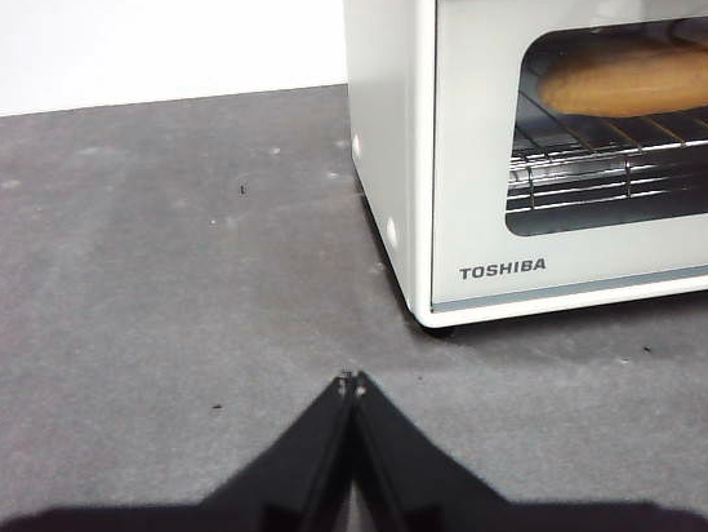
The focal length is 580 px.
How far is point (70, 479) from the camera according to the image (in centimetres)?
24.5

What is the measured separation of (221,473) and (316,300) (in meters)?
0.121

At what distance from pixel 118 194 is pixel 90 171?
2.57 inches

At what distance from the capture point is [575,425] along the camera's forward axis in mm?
254

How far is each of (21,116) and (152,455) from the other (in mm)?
562

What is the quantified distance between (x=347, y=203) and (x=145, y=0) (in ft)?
1.232

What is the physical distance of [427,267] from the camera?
0.261m

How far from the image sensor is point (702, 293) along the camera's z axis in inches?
12.78

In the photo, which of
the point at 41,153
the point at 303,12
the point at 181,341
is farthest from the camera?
the point at 303,12

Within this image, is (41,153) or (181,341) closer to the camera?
(181,341)

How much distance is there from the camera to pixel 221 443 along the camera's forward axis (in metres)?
0.256

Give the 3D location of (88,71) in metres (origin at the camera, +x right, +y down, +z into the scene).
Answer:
(-0.297, -0.217, 0.659)

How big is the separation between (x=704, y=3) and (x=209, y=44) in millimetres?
557

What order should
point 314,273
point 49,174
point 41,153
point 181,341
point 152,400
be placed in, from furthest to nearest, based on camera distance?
point 41,153, point 49,174, point 314,273, point 181,341, point 152,400

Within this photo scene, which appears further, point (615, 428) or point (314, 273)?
point (314, 273)

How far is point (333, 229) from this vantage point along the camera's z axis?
1.339 ft

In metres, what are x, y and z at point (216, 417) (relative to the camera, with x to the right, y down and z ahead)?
(-0.063, 0.070, 0.268)

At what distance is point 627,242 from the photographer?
0.869 feet

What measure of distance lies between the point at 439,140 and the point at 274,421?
14.3 cm

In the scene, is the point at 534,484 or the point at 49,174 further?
the point at 49,174

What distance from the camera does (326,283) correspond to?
35.4 cm

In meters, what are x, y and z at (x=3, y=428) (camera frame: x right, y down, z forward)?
(-0.162, 0.075, 0.270)

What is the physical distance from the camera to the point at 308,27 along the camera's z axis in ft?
2.204
